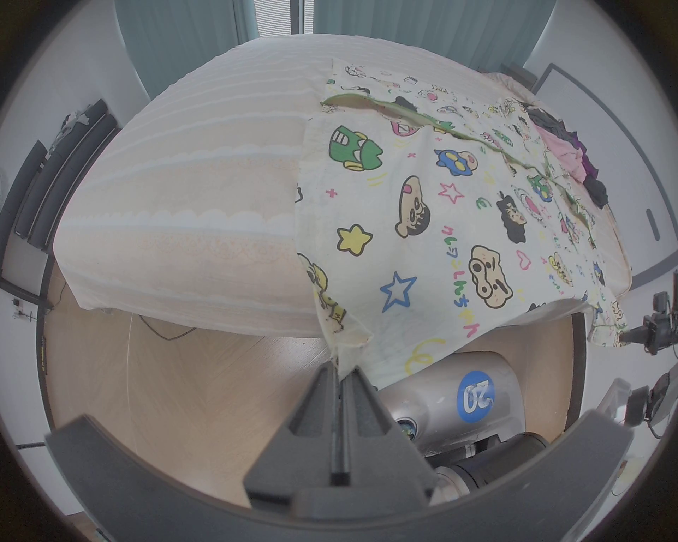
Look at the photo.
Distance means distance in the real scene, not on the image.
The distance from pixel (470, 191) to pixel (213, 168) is 9.7 inches.
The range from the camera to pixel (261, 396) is 17.7 inches.
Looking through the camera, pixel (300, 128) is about 6.5 inches away.
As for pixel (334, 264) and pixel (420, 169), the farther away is pixel (420, 169).
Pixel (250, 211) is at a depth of 5.0 inches.
